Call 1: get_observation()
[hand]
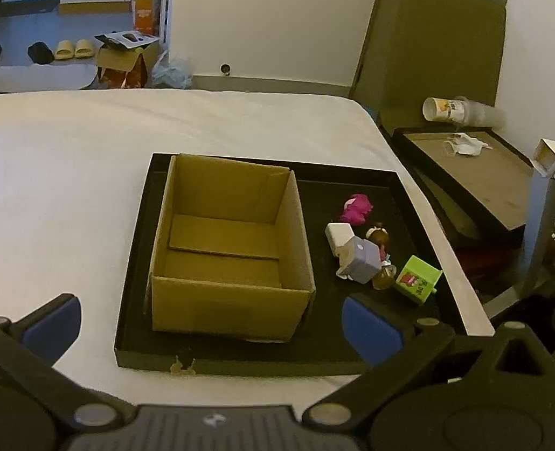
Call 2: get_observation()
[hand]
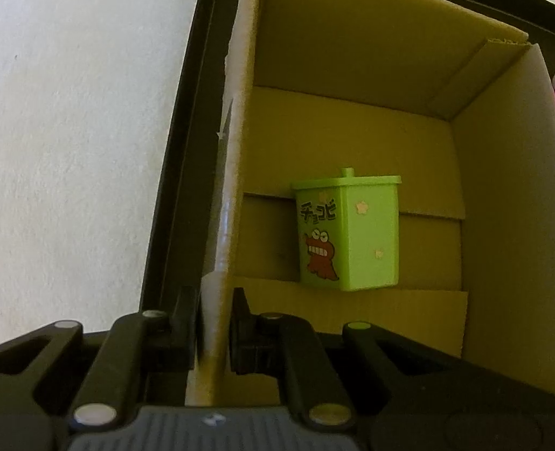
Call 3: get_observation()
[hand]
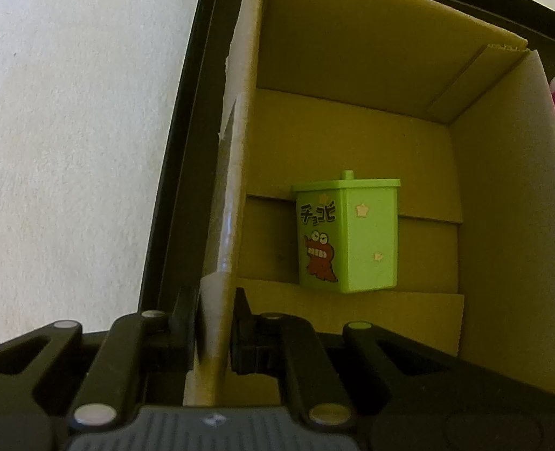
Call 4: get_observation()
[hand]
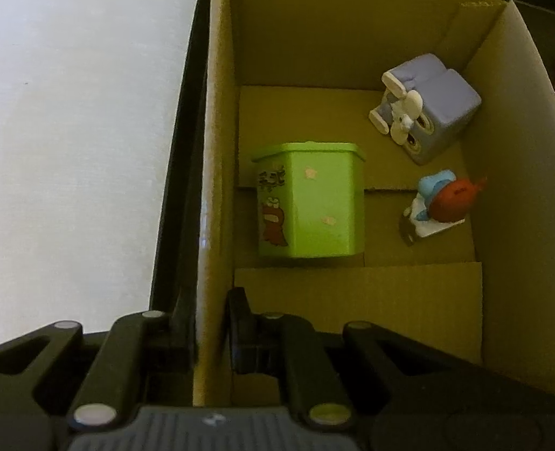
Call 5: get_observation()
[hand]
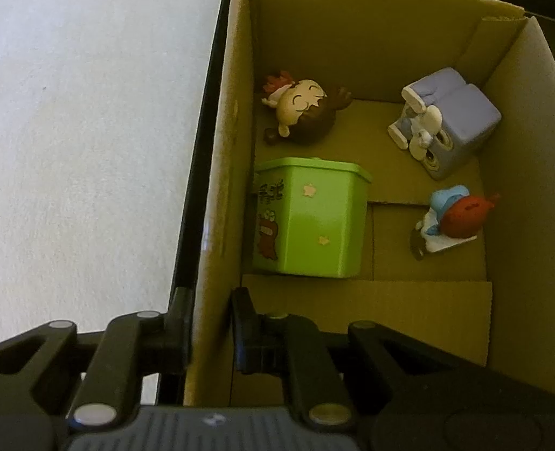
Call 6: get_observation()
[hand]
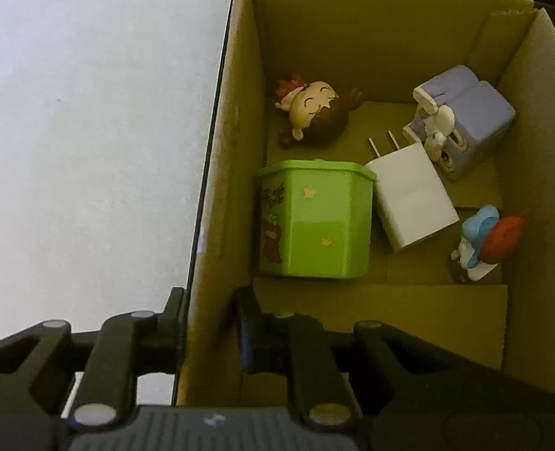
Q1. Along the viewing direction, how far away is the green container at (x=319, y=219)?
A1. roughly 16.5 cm

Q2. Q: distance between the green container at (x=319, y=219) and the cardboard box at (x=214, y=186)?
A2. roughly 5.7 cm

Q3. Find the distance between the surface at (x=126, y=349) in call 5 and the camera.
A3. roughly 8.1 cm

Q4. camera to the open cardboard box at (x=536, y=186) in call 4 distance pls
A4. roughly 16.1 cm

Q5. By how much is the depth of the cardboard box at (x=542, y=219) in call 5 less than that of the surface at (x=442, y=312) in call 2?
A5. 5.3 cm

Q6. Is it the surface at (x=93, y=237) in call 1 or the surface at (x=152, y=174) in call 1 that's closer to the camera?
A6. the surface at (x=93, y=237) in call 1

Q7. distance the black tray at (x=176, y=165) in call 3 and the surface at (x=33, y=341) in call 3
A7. roughly 15.0 cm

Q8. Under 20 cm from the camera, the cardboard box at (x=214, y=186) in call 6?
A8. yes

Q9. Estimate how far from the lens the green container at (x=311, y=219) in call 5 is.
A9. roughly 16.7 cm

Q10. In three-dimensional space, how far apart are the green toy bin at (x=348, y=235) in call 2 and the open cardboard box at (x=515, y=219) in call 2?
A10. roughly 9.7 cm

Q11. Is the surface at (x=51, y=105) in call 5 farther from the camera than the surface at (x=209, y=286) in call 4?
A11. yes

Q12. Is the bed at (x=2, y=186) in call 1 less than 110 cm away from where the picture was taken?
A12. yes

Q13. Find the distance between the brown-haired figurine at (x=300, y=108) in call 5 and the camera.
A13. roughly 20.2 cm

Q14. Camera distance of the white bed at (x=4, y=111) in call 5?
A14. roughly 25.2 cm

